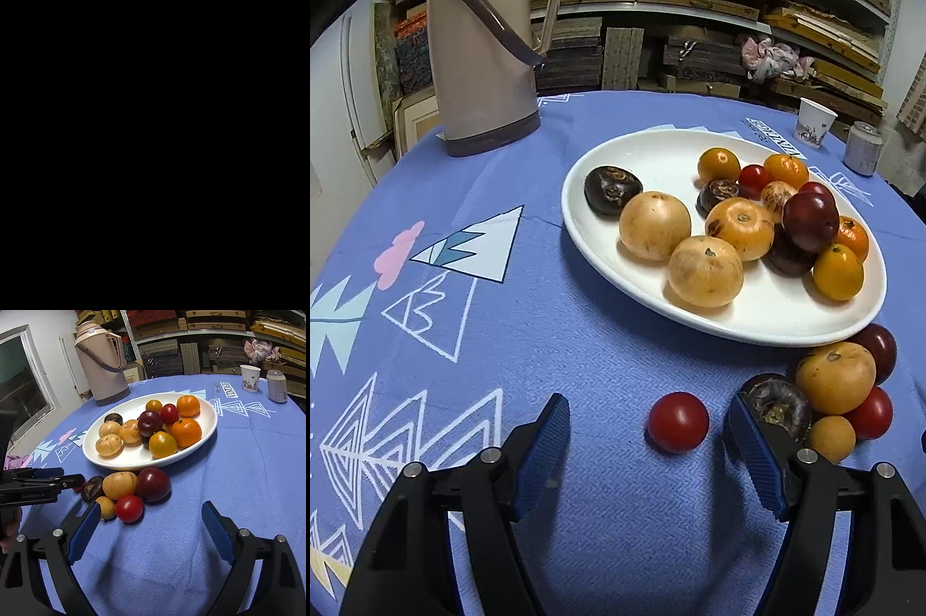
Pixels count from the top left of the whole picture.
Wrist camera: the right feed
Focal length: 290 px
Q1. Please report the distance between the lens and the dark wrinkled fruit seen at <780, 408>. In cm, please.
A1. 12.2

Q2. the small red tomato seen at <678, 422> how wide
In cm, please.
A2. 2.7

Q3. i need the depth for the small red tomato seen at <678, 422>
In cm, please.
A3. 11.5

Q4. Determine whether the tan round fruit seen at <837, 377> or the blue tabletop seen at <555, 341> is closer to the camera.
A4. tan round fruit

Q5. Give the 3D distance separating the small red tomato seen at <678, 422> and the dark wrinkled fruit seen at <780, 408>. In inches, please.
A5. 1.9

